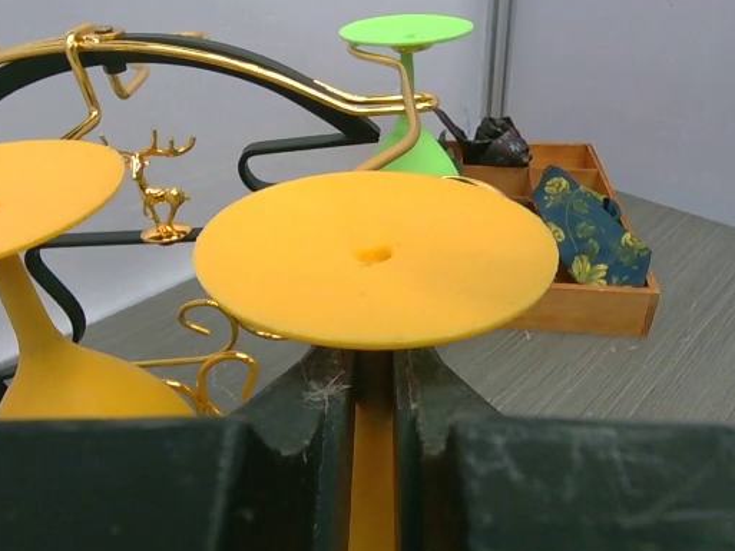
[request] the point at 694,201 vs the point at 404,212, which is further away
[reply] the point at 694,201
[request] Guess how far the point at 301,328 is from the lens. Round it.
[reply] 9 cm
[request] Who is nearer to the camera, the point at 303,321 or the point at 639,79?
[reply] the point at 303,321
[request] Compute the depth of the point at 570,162 in camera coordinates. Round it.
[reply] 74 cm
[request] Please tell me the depth of the point at 46,261 as seen from the camera. Round it.
[reply] 52 cm
